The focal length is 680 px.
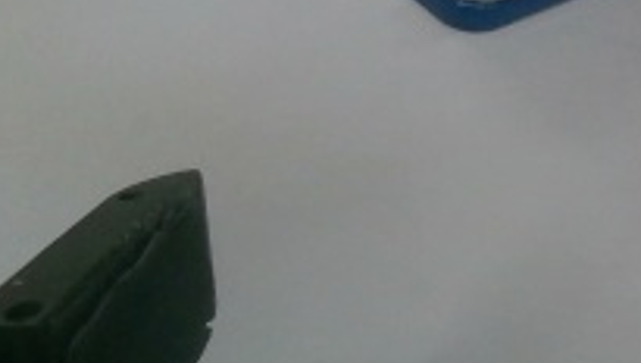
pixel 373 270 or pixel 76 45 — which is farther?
pixel 76 45

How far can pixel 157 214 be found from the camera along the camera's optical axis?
0.281ft

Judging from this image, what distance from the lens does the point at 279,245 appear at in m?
0.18

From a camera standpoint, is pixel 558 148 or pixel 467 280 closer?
pixel 467 280

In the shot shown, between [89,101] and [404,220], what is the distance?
0.11m

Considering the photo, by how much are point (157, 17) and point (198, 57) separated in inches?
1.17

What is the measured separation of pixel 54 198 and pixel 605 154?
0.16 meters

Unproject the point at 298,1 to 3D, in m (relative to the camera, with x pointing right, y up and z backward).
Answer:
(-0.007, 0.068, -0.256)

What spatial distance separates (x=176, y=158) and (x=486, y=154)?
0.296 feet

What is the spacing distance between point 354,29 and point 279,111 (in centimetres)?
5.0

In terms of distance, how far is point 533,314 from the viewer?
6.36 inches

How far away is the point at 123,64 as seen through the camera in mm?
232

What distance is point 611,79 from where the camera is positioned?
22.1 cm

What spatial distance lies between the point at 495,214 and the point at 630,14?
122 mm

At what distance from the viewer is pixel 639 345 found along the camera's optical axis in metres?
0.15

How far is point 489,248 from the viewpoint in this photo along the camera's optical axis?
17.6 cm

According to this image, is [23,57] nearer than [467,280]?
No

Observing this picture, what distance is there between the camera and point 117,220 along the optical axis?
0.08m

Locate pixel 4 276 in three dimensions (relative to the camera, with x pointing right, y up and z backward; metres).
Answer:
(-0.074, -0.022, -0.174)

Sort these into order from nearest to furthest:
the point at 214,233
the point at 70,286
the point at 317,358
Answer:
the point at 70,286, the point at 317,358, the point at 214,233

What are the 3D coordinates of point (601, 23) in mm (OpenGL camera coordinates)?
(107, 60, -244)

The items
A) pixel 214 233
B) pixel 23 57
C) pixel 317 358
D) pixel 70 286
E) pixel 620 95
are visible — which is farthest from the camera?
pixel 23 57

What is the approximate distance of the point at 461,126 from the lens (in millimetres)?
208
